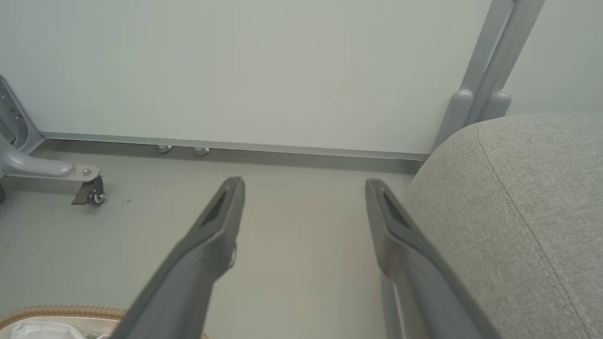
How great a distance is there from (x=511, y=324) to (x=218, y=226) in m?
0.215

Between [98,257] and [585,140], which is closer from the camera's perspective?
[585,140]

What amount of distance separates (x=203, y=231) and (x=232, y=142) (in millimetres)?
614

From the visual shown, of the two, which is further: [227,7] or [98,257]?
[98,257]

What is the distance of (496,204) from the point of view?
250 mm

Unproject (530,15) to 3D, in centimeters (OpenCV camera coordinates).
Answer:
(36.0, -24.3, 46.7)

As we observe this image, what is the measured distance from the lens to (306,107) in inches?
23.88

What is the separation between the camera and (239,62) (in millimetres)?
552

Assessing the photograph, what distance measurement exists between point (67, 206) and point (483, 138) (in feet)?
2.537

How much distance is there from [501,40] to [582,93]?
0.198 metres

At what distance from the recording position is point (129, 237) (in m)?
0.583

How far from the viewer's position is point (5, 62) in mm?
577

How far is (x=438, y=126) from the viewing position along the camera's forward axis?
0.615 meters

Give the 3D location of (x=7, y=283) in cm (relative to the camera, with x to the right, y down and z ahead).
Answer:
(-52.3, 20.3, 50.9)

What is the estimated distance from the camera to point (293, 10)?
19.15 inches

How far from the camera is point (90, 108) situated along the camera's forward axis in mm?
643

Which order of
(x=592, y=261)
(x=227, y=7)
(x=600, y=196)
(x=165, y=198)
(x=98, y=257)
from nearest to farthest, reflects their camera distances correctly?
1. (x=592, y=261)
2. (x=600, y=196)
3. (x=227, y=7)
4. (x=98, y=257)
5. (x=165, y=198)
